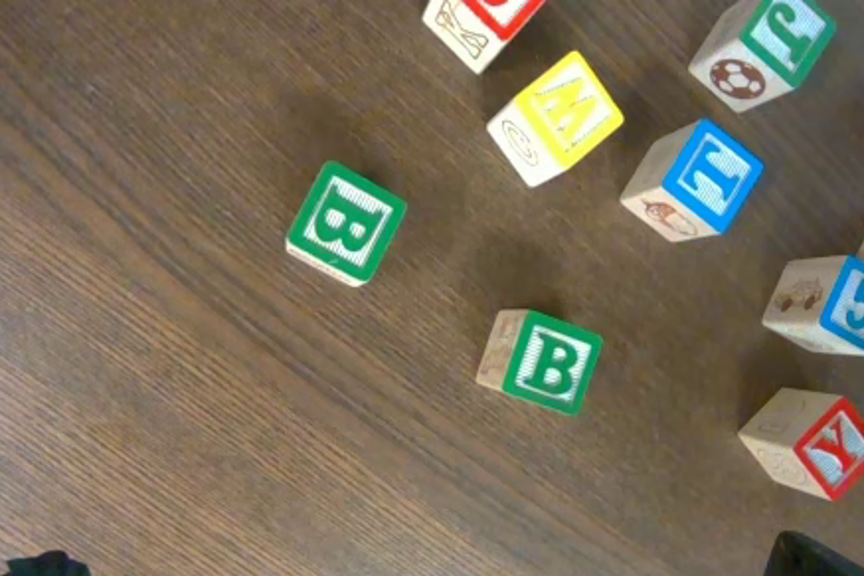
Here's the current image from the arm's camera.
Q1. How far would I have to move to get from the block at x=560, y=117 to the red-faced cube at x=807, y=436 in a straight line, in inches? Round it.
A1. 6 in.

Q2. Does the blue-lettered cube at x=696, y=175 fit in 3.4 in of space side to side? Yes or no?
A2. Yes.

Q3. How far away does the blue-lettered cube at x=696, y=175 sit from the point where this was shot, in inches? Round it.
A3. 9 in.

Q4. Could you estimate how far the block at x=560, y=117 is from the camera, in inches? Round it.
A4. 8 in.

